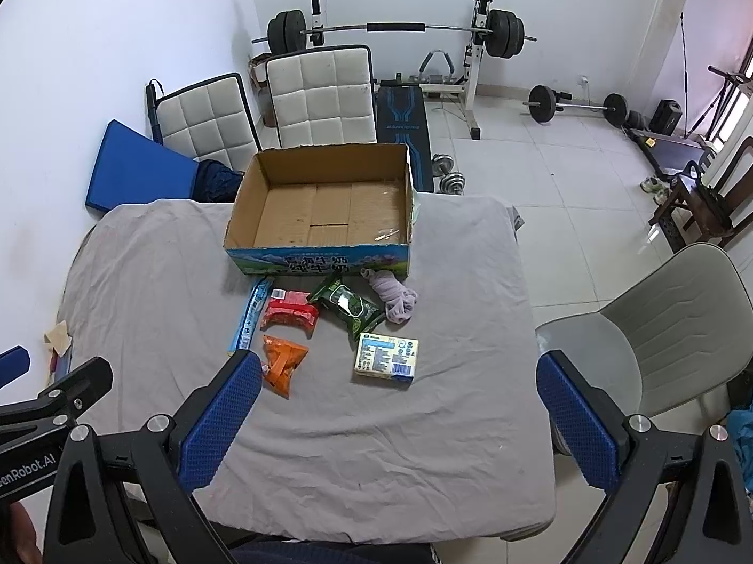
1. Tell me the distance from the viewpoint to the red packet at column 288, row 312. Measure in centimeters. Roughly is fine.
Roughly 65 centimeters.
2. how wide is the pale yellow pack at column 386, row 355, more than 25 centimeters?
no
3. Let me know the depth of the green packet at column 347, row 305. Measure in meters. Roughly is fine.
Maybe 0.67 meters.
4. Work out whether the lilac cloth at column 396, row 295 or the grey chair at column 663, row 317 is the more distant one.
It would be the grey chair.
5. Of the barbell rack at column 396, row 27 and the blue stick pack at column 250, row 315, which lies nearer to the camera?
The blue stick pack is closer.
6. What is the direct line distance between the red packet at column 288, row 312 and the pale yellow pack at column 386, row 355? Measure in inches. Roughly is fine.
Estimated: 9 inches.
